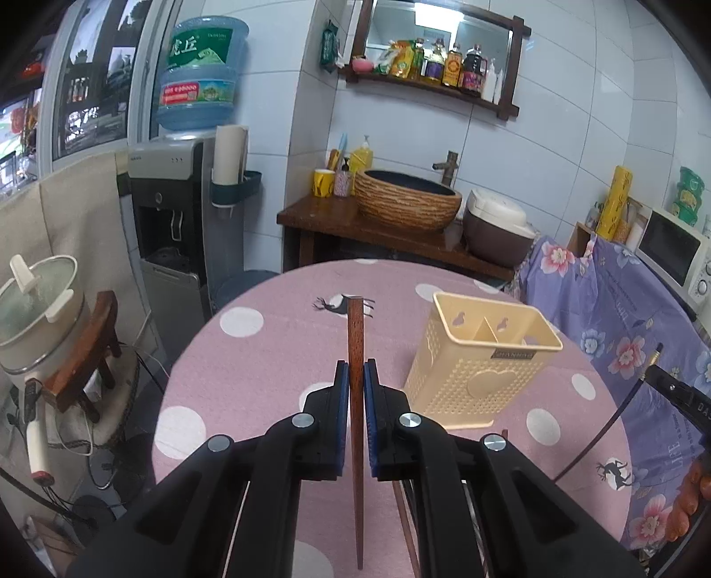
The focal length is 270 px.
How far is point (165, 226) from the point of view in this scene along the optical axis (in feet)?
2.341

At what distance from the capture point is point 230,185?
0.655 meters

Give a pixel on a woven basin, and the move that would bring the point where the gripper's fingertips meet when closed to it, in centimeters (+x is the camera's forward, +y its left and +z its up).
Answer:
(407,200), offset (64.1, -15.3, 32.7)

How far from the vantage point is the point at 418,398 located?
0.272 metres

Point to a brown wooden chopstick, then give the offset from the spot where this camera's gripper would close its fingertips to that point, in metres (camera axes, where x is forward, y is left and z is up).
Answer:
(356,338), offset (-0.012, 0.000, 0.017)

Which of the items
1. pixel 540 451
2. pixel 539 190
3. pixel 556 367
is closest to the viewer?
pixel 540 451

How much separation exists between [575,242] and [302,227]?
1306 millimetres

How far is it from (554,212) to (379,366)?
126.2 cm

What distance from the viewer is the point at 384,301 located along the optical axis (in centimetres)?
51.6

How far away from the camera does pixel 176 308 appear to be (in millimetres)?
850

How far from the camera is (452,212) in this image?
2.729ft

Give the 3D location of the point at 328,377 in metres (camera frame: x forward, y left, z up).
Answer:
(0.351, 0.037, -0.105)

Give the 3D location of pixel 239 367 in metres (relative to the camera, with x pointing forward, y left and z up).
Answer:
(0.335, 0.157, -0.092)

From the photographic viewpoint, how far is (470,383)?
245 mm

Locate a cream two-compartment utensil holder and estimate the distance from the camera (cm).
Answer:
(480,360), 22.4 cm

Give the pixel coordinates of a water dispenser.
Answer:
[178, 214]

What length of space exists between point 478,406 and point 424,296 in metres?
0.304

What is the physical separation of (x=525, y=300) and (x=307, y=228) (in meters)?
0.751

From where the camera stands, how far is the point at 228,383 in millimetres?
311

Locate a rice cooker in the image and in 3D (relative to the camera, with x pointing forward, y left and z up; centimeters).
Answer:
(498, 231), at (70.1, -41.4, 19.4)

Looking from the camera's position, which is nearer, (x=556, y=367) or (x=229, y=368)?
(x=229, y=368)

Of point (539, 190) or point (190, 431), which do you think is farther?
point (539, 190)
